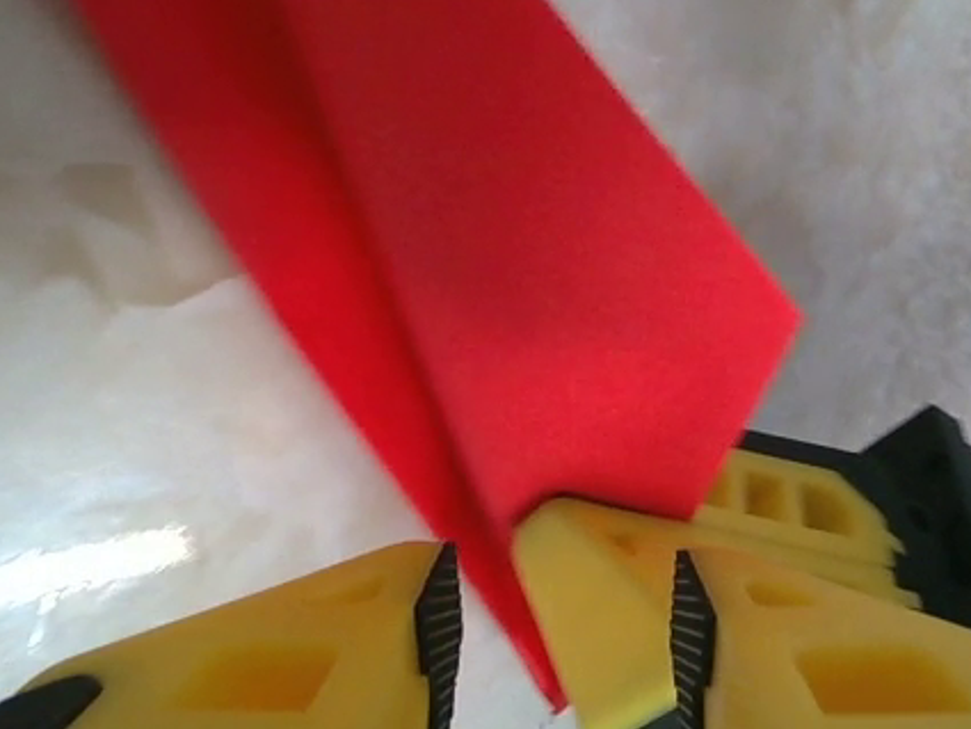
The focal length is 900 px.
Find the gripper displacement, left-right and up-down in the camera view, that aligns it with the red sheet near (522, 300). Use inches. Use a full sentence.
=> To aim the arm at the red sheet, jog it 0.3 inches left and 0.5 inches up.
How much reach is still needed along the approach axis to get level with the red sheet? Use inches. Use a full sentence.
=> Moving straight along its axis, the tool tip reaches the level of the red sheet after 1.6 inches.
